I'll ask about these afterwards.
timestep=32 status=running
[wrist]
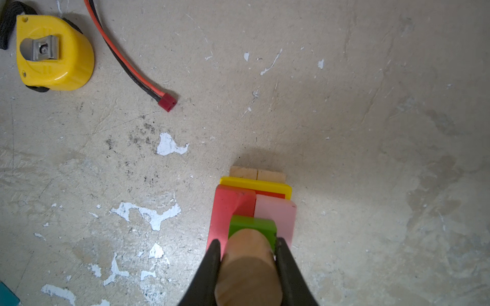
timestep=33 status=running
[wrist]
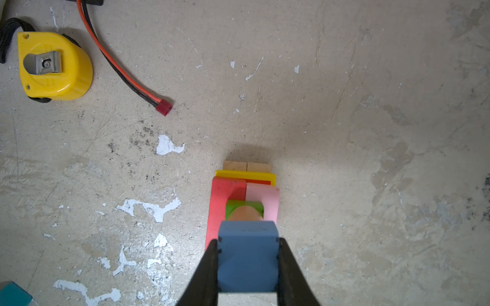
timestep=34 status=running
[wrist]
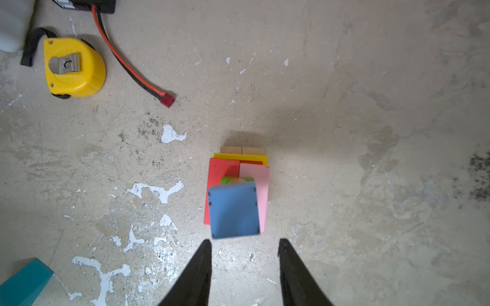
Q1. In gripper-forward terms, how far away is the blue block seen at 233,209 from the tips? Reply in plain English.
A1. 0.7 inches in the pointing direction.

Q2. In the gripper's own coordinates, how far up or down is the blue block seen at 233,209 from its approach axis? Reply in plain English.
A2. You need 0.4 inches up.

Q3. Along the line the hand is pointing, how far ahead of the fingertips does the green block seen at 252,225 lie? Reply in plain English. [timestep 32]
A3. Approx. 0.6 inches.

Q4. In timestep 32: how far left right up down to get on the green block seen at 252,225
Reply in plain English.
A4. Roughly 0.2 inches right and 0.1 inches up.

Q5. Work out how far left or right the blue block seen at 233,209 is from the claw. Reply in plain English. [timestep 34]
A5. Estimate: 0.2 inches left.

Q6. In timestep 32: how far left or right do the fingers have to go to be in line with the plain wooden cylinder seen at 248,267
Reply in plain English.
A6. 0.1 inches right, more or less.

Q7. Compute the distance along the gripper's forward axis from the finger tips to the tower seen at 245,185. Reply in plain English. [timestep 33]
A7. 2.2 inches ahead.

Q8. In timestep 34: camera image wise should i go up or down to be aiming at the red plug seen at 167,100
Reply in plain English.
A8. Head up to aim at the red plug seen at 167,100.

